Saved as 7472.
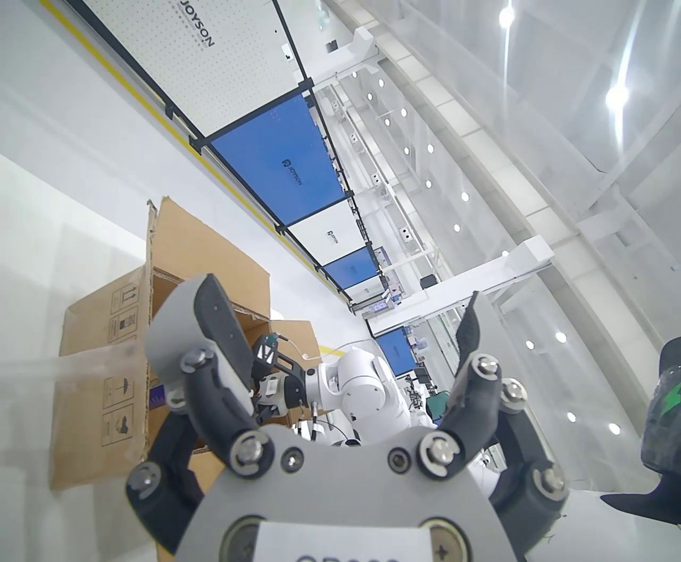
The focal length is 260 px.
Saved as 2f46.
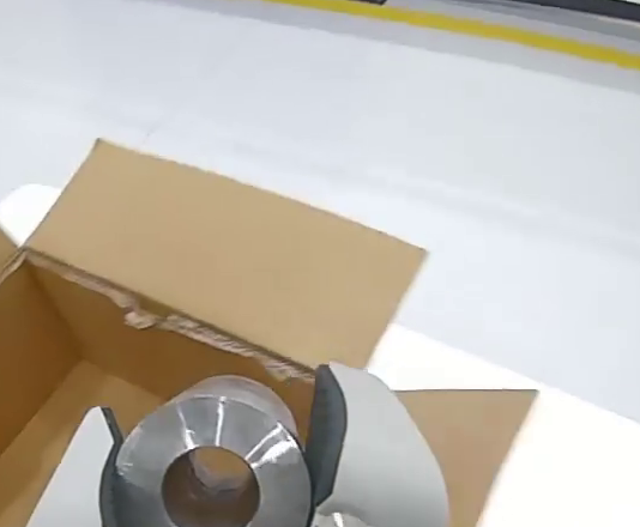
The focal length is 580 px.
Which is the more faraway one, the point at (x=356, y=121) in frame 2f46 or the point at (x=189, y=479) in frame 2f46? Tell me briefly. Probably the point at (x=356, y=121) in frame 2f46.
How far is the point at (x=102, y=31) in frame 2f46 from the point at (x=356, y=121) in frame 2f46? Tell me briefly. Estimated: 1.11 m.
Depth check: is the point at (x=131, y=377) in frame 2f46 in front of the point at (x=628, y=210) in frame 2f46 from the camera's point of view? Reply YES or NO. YES
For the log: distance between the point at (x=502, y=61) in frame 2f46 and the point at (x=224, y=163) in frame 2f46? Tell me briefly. About 1.05 m apart.
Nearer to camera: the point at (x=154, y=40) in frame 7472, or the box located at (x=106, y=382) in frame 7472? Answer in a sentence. It's the box located at (x=106, y=382) in frame 7472.
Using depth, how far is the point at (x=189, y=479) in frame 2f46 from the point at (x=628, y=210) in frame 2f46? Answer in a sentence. It comes to 1.82 m.
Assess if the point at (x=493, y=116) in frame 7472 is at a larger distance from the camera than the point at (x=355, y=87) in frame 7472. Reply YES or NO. NO
